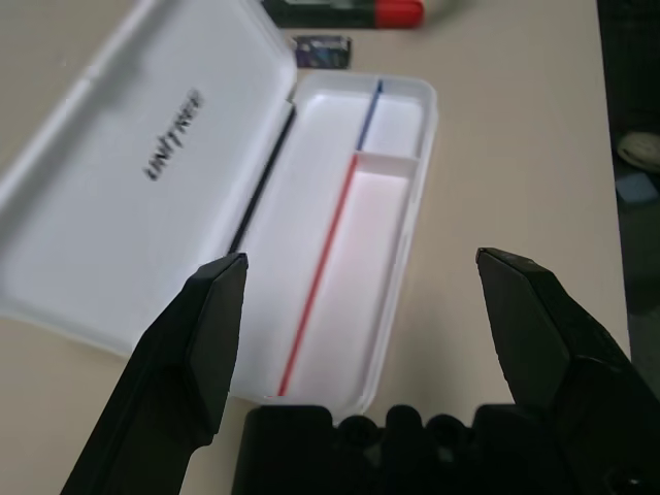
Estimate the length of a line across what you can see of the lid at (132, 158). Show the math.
True size: about 9.1 cm
Endpoints: (61, 104), (233, 235)
Size in the image = sqrt((233 - 61)^2 + (235 - 104)^2) = 216 px
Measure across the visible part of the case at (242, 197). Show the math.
True size: about 16.3 cm
Endpoints: (43, 128), (407, 254)
Size in the image = sqrt((407 - 43)^2 + (254 - 128)^2) = 385 px
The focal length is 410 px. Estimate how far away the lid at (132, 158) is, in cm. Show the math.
Depth = focal length * true size / size in the image = 410 * 9.1 / 216 = 17.3 cm
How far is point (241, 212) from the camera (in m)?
0.215
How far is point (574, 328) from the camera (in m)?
0.081
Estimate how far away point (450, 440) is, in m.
0.063
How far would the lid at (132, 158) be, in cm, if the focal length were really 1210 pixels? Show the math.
Depth = focal length * true size / size in the image = 1210 * 9.1 / 216 = 51.0 cm
